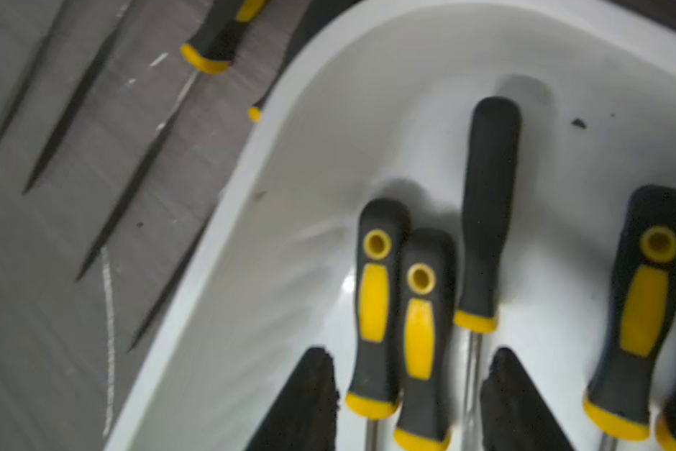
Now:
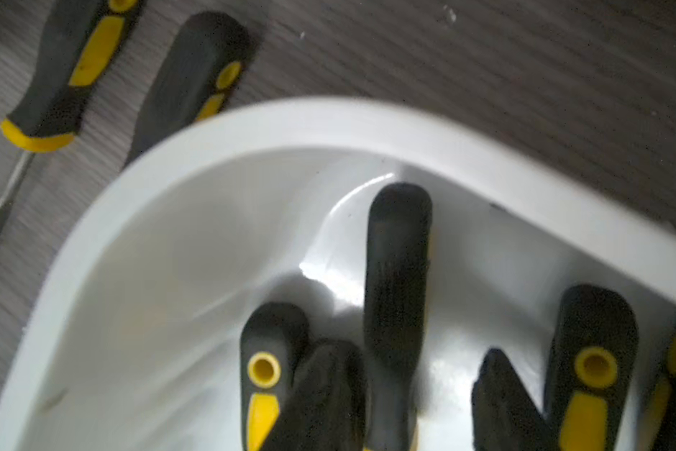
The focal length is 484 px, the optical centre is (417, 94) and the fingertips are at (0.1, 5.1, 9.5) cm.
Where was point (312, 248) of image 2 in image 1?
[416, 159]
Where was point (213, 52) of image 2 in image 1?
out of view
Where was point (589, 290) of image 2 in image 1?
[655, 189]
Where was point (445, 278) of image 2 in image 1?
[527, 192]
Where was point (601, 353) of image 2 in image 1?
[665, 232]
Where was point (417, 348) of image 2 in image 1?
[504, 234]
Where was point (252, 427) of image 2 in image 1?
[364, 292]
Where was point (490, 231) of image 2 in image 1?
[569, 150]
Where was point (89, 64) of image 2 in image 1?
[252, 3]
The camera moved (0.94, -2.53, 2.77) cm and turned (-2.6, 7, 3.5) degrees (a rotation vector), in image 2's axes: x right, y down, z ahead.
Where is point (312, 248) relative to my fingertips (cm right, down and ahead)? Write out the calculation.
In image 1: (416, 159)
Lens distortion: small
Corrected for the turn = (416, 159) rotated by (2.6, -7, -3.5) degrees = (360, 139)
Shift in y = 139 - 248 = -109 px
Pixels from centre = 139 - 94 = 45 px
Depth = (focal length · move down - pixels from centre · move ahead) / shift = (484 · (-2.53) - 45 · 2.77) / (-109) = (-1224.52 - 124.65) / (-109) = -1349.17 / (-109) = 12.4 cm
Right of the camera ≈ -2.7 cm
Down from the camera ≈ 3.7 cm
Offset = (right, down, depth) - fingertips = (-2.7, 3.7, 12.4) - (0.1, 5.1, 9.5) = (-2.8, -1.4, 2.9) cm
Between the fingers? no
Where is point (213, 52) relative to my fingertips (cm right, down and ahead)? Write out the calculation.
In image 1: out of view, so can't triangulate
Depth by eye ≈ 12.0 cm
Right of the camera = (x - centre x) · depth / focal length = (213 - 417) · 12.0 / 484 = -5.1 cm
Down from the camera = (y - centre y) · depth / focal length = (52 - 94) · 12.0 / 484 = -1.0 cm
Offset = (right, down, depth) - fingertips = (-5.1, -1.0, 12.0) - (0.1, 5.1, 9.5) = (-5.2, -6.1, 2.5) cm
Between the fingers? no
